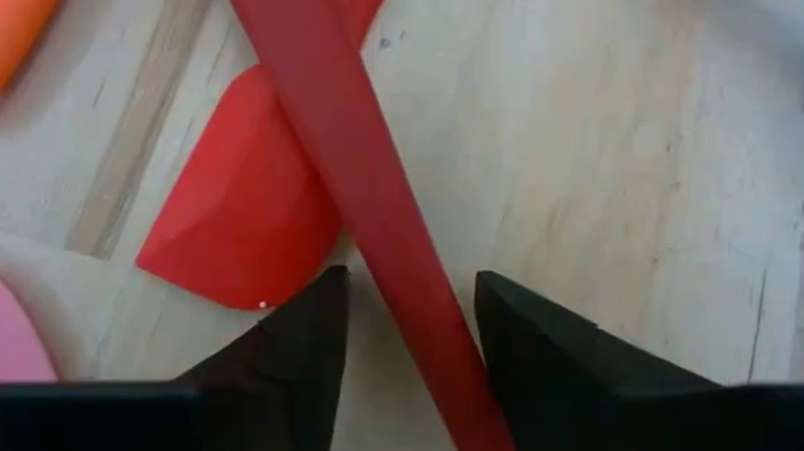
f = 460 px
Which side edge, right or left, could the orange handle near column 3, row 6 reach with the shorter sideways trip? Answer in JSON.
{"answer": "left"}
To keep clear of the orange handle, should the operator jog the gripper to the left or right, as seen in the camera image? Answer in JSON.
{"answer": "right"}
